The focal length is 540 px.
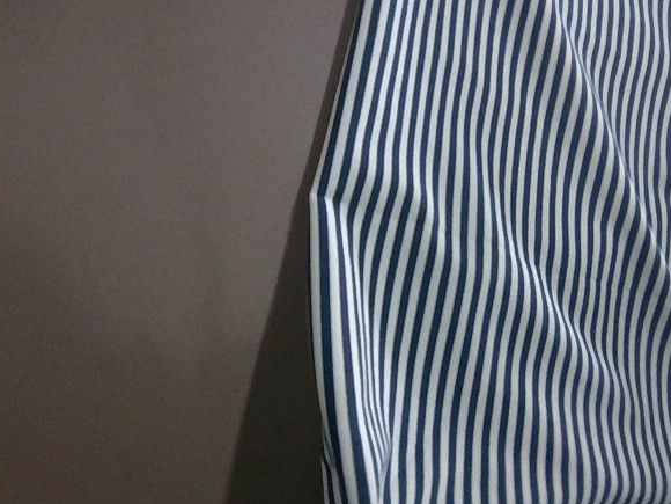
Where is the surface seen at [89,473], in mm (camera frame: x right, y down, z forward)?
(-75, 67, 161)

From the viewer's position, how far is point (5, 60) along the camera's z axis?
16.8 cm

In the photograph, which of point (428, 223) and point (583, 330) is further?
point (583, 330)

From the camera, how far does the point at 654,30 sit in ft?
0.92

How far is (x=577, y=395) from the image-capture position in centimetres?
23.4

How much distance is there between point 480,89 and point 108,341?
18.0 cm

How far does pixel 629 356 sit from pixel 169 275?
21.0cm

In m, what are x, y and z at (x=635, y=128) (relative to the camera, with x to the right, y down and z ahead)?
(0.148, -0.061, 0.269)

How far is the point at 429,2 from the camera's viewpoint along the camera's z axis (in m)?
0.23

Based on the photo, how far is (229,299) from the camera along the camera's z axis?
18.5 centimetres

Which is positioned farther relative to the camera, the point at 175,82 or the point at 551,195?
the point at 551,195

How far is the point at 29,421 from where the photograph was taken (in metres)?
0.16

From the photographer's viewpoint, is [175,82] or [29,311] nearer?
[29,311]

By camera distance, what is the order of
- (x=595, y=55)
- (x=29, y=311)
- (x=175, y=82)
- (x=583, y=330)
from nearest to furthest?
(x=29, y=311)
(x=175, y=82)
(x=583, y=330)
(x=595, y=55)

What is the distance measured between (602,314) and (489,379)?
7.3 centimetres

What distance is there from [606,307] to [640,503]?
8.7cm

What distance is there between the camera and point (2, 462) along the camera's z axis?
0.15 m

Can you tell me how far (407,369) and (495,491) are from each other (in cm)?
6.0

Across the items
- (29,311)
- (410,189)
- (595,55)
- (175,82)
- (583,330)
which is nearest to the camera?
(29,311)

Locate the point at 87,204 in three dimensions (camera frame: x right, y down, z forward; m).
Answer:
(-0.080, -0.015, 0.172)

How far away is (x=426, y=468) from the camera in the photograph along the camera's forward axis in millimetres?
201

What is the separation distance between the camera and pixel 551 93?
9.67 inches
